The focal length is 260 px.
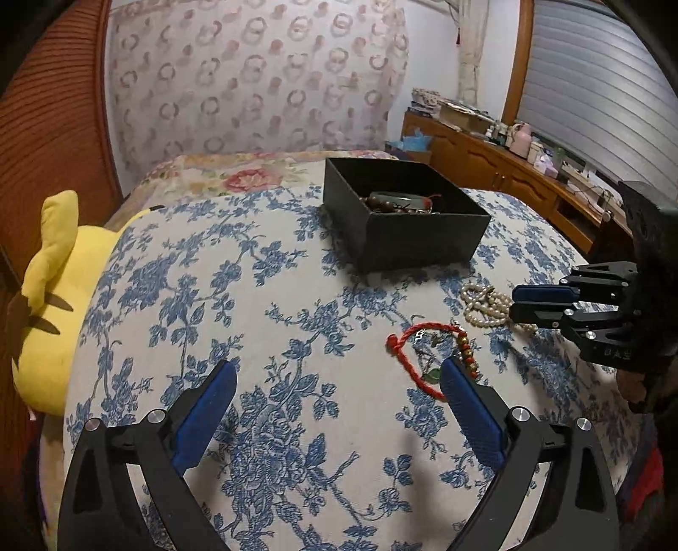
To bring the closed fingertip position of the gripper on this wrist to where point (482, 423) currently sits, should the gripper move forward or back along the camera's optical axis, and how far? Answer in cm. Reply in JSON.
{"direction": "back", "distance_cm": 6.1}

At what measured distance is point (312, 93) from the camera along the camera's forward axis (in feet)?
5.131

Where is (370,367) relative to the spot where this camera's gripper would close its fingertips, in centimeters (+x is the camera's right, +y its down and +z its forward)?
(2.0, 1.4, 2.6)

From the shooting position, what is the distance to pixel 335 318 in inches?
7.13

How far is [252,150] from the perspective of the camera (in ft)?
5.723

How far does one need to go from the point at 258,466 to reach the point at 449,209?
285mm

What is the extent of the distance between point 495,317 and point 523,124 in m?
1.789

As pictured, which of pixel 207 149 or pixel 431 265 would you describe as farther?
pixel 207 149

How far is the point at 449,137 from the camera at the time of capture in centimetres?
152.2

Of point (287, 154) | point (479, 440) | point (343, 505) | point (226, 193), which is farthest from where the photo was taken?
point (287, 154)

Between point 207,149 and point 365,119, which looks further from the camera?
point 365,119

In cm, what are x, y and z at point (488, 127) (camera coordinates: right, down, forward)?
(106.9, -115.4, 137.5)

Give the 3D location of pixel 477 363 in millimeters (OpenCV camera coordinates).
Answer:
(100, 54, 164)

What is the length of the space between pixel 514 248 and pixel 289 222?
28.3 cm

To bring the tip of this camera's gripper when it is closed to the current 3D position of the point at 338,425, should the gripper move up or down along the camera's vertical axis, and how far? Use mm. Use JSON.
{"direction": "down", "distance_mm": 40}

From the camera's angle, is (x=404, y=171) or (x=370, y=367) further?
(x=404, y=171)

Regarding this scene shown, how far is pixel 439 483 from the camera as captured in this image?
106mm

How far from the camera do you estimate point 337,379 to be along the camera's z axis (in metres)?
0.149

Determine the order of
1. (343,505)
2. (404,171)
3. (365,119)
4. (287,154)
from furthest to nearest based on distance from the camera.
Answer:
(365,119), (287,154), (404,171), (343,505)

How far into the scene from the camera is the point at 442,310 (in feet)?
0.641

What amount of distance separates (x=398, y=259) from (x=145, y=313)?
21.1cm

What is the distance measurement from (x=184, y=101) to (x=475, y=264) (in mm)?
2071

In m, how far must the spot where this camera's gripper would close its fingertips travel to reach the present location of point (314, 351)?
0.035

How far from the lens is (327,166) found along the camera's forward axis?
0.247 m

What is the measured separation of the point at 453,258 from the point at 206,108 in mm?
2007

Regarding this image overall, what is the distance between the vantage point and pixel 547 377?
0.507 feet

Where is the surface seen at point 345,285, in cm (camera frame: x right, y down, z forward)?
(0.5, -0.3, 20.4)
